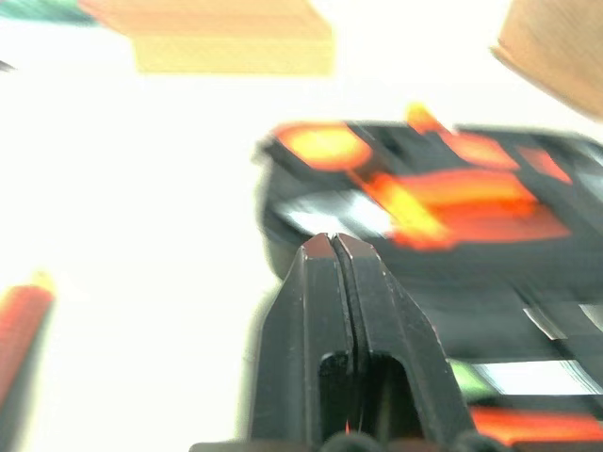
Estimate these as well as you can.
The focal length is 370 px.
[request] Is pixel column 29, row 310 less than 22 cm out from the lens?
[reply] yes
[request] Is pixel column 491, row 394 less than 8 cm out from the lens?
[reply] no
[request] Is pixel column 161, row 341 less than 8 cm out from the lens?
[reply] no
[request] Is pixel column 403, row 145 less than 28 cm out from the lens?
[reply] yes
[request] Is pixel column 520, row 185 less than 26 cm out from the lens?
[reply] yes
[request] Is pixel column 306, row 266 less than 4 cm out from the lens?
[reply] no
